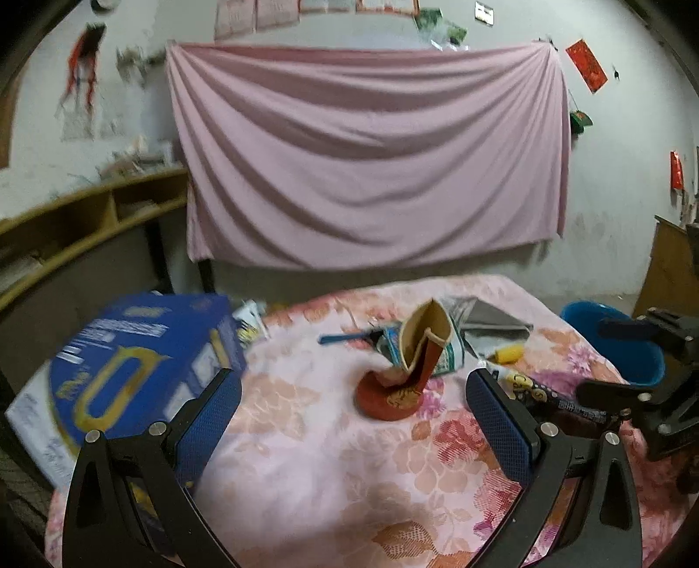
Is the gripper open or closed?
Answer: The gripper is open.
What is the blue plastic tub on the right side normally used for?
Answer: It is normally used for holding water or other things, such as laundry.
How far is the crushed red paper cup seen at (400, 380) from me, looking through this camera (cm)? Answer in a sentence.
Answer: The distance from the camera to the crushed red paper cup seen at (400, 380) is 15.5 cm.
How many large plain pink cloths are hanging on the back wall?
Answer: One
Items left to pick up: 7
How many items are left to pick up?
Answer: 7 items
